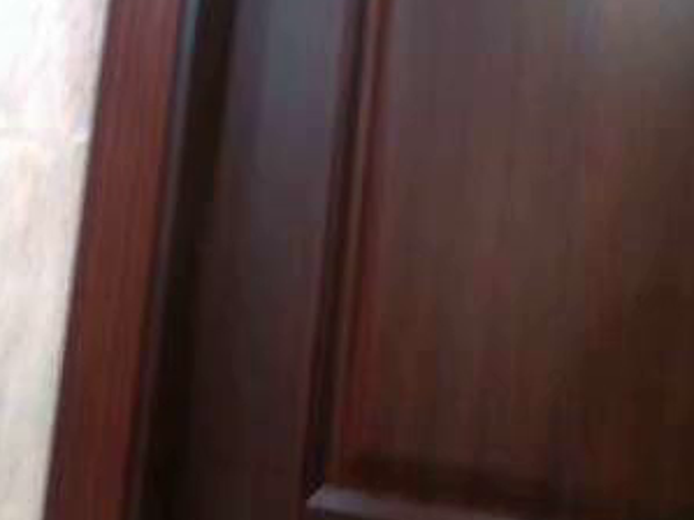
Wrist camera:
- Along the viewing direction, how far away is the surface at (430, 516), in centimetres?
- Approx. 67.3 centimetres.
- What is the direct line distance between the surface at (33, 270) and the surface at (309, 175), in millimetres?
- Approx. 263 millimetres.
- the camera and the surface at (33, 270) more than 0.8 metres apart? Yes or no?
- No.
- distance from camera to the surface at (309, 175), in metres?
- Approx. 0.730 metres.
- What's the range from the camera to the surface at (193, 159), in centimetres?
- Approx. 67.4 centimetres.
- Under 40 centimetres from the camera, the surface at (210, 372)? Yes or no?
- No.
